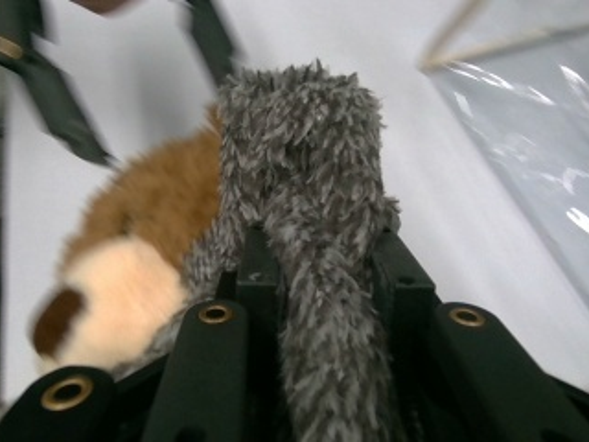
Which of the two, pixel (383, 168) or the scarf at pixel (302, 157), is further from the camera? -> pixel (383, 168)
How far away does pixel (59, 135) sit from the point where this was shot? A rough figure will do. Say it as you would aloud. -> thirteen centimetres
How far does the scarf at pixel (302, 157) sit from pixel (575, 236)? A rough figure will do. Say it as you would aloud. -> twenty-one centimetres
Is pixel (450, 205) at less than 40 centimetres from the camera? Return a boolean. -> true
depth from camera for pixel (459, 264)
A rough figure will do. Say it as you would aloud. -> twenty-three centimetres
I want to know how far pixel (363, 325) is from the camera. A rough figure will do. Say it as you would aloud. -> seven centimetres
